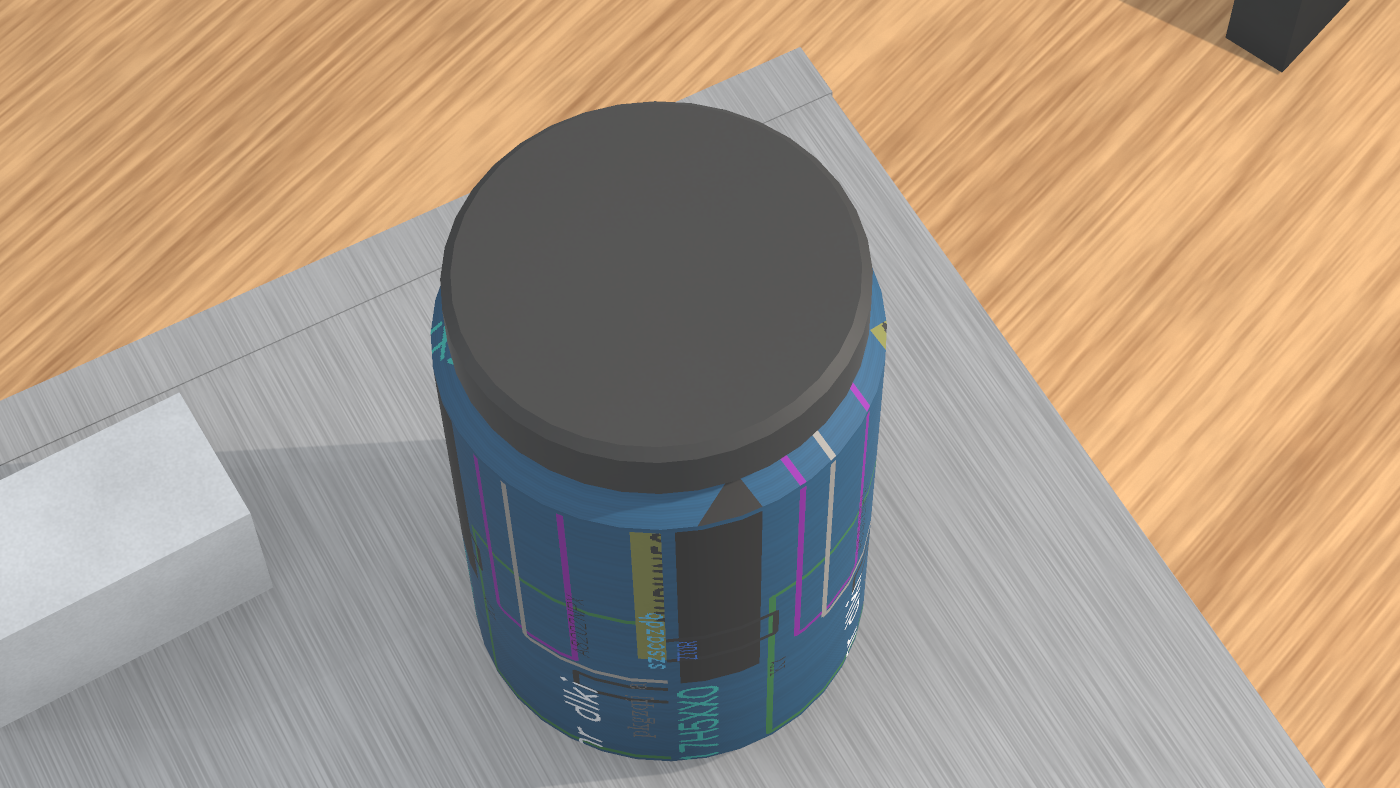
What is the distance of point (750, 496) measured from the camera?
49.5 cm

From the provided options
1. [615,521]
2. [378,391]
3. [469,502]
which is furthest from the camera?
[378,391]

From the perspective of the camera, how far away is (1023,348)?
183.1 centimetres

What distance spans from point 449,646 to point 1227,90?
1.425m

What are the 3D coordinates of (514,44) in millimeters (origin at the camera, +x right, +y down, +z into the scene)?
(-131, -246, 1965)

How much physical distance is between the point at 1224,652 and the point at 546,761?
147 mm

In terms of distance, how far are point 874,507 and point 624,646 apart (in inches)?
3.98

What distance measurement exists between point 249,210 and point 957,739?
1367 mm

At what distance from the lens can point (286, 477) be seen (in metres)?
0.624

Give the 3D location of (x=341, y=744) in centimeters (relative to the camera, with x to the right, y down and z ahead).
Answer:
(-7.6, 7.4, 59.1)

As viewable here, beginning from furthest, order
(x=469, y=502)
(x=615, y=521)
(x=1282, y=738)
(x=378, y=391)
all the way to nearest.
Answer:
(x=378, y=391)
(x=1282, y=738)
(x=469, y=502)
(x=615, y=521)

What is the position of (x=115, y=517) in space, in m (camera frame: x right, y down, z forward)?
(-0.122, 0.026, 0.581)

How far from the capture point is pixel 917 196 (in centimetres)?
189.4

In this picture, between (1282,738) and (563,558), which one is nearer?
(563,558)

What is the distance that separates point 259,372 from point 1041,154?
1326 mm

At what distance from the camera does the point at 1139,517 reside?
176.5 cm

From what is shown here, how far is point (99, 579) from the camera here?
0.573m

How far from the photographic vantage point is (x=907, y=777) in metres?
0.585

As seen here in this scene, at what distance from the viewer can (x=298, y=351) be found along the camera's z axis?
64.1 cm

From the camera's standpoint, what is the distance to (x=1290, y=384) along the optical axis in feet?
5.953

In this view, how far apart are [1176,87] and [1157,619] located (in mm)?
1381

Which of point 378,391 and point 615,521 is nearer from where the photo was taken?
point 615,521

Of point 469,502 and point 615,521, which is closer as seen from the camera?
point 615,521
